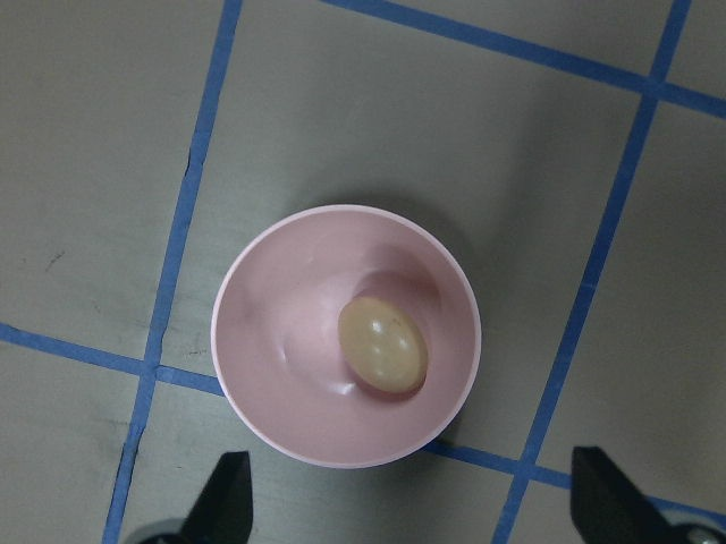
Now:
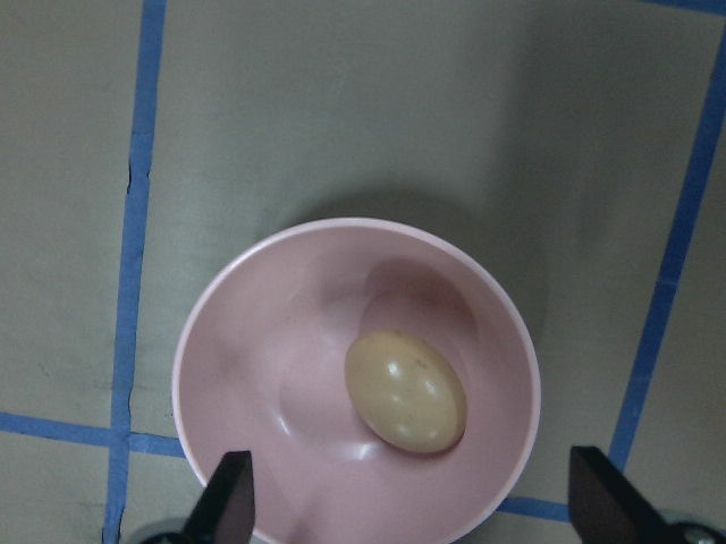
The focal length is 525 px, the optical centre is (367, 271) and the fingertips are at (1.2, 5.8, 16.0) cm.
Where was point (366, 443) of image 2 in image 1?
[348, 386]
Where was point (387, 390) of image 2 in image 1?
[369, 340]
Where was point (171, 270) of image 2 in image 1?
[211, 238]
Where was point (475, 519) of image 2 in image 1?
[418, 443]
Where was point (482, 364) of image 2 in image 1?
[442, 330]
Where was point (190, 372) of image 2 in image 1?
[223, 314]
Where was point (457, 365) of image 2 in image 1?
[424, 330]
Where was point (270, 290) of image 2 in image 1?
[288, 258]
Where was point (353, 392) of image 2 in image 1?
[343, 341]
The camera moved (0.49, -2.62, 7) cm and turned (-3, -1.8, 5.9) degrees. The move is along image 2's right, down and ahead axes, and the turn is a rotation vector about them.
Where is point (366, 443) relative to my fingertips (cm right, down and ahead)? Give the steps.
Same point in image 1: (348, 386)
Lens distortion: small
Corrected for the turn = (348, 386) rotated by (3, 1.8, -5.9) degrees = (375, 358)
Parallax in y = 358 - 443 = -85 px
Pixels from centre = 358 - 271 = 87 px
Depth = (focal length * move down - pixels from centre * move ahead) / parallax = (525 * (-2.62) - 87 * 7) / (-85) = (-1375.5 - 609) / (-85) = -1984.5 / (-85) = 23.3 cm
Right of the camera = (x - centre x) * depth / focal length = (366 - 367) * 23.3 / 525 = 0.0 cm
Down from the camera = (y - centre y) * depth / focal length = (443 - 271) * 23.3 / 525 = 7.6 cm
From the fingertips = (right, down, depth) - fingertips = (0.0, 7.6, 23.3) - (1.2, 5.8, 16.0) = (-1.2, 1.8, 7.3) cm
Would closing now pinch that exact spot? no
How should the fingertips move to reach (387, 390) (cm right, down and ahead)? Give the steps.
Same point in image 1: (369, 340)
Lens distortion: small
Corrected for the turn = (369, 340) rotated by (3, 1.8, -5.9) degrees = (391, 311)
Parallax in y = 311 - 390 = -79 px
Pixels from centre = 311 - 271 = 40 px
Depth = (focal length * move down - pixels from centre * move ahead) / parallax = (525 * (-2.62) - 40 * 7) / (-79) = (-1375.5 - 280) / (-79) = -1655.5 / (-79) = 21.0 cm
Right of the camera = (x - centre x) * depth / focal length = (387 - 367) * 21.0 / 525 = 0.8 cm
Down from the camera = (y - centre y) * depth / focal length = (390 - 271) * 21.0 / 525 = 4.8 cm
From the fingertips = (right, down, depth) - fingertips = (0.8, 4.8, 21.0) - (1.2, 5.8, 16.0) = (-0.4, -1.0, 5.0) cm
Would closing now pinch that exact spot? no
